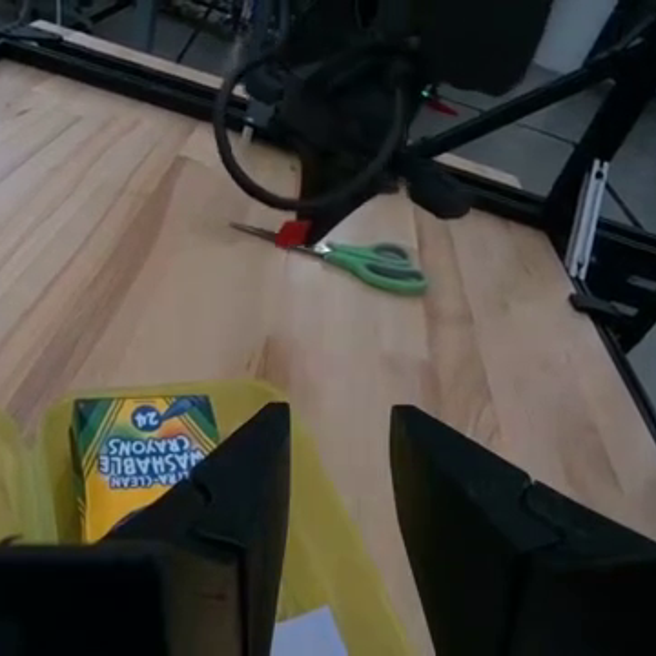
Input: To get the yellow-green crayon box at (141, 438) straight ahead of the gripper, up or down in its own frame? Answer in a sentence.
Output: For pointing at the yellow-green crayon box at (141, 438), the required vertical shift in the end effector's frame is down.
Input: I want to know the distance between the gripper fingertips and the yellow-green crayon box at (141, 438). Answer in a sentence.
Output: The straight-line distance between the gripper tips and the yellow-green crayon box at (141, 438) is 20.7 cm.
